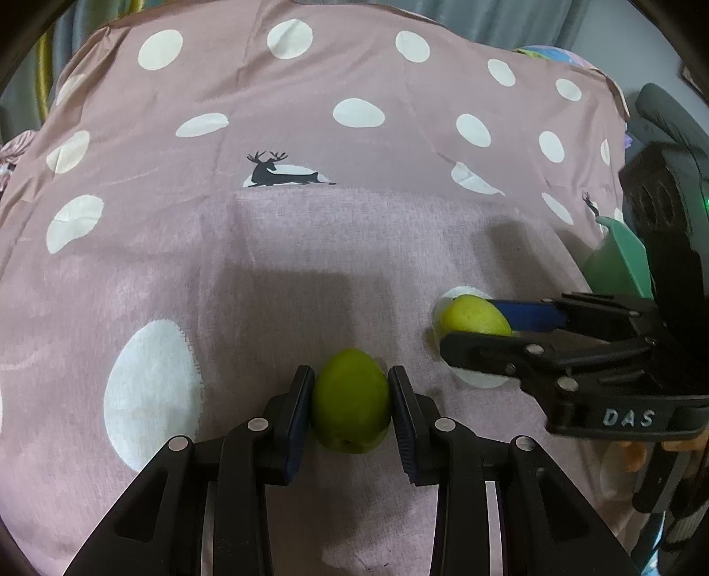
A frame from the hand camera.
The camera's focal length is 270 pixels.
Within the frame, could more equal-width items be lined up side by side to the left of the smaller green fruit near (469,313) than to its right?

Yes

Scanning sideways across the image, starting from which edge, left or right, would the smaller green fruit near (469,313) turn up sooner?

Right

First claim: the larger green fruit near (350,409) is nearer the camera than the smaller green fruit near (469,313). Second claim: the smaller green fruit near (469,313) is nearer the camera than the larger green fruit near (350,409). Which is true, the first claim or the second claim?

The first claim

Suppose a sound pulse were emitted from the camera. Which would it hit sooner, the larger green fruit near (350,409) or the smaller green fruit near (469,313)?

The larger green fruit

